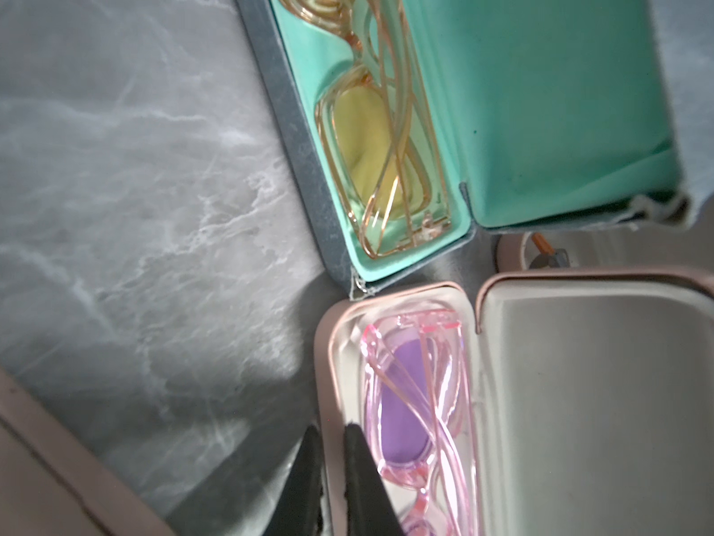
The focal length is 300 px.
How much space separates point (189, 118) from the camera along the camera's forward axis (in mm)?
90

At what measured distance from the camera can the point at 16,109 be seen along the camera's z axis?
0.07 meters

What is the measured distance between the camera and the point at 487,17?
9.5 centimetres

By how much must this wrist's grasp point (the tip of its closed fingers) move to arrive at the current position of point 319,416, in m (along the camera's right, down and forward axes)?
(-0.009, 0.000, 0.013)

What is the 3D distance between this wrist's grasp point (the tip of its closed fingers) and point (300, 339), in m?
0.03

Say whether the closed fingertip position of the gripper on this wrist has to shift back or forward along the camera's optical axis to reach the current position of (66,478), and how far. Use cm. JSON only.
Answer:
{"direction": "back", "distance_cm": 2.3}

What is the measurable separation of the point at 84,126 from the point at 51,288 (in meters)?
0.04

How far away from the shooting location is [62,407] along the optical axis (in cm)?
7.3

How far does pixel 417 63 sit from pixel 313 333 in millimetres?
100

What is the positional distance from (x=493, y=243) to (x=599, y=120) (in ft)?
0.26

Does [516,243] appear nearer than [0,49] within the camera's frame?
No

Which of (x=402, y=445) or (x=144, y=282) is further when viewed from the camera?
(x=402, y=445)

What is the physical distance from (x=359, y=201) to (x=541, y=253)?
0.10 m

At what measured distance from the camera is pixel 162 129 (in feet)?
0.28

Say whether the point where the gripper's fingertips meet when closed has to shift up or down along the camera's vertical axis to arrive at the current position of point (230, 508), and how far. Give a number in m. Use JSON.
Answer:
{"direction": "down", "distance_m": 0.021}

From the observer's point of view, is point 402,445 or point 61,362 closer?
point 61,362

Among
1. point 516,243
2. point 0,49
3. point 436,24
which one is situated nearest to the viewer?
point 0,49

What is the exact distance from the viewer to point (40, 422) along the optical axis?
0.07m

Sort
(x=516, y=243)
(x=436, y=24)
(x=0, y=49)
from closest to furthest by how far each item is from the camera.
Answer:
(x=0, y=49)
(x=436, y=24)
(x=516, y=243)

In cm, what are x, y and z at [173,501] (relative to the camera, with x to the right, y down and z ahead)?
(-5.4, 6.4, 8.5)

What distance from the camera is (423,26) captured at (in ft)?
0.35

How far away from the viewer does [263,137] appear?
0.10 m

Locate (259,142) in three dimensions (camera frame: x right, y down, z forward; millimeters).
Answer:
(-34, -40, 100)

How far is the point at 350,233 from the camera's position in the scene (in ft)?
0.33

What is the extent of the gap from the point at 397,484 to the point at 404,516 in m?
0.01

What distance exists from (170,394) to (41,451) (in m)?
0.03

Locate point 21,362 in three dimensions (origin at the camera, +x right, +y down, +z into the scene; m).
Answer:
(-0.083, 0.022, 0.070)
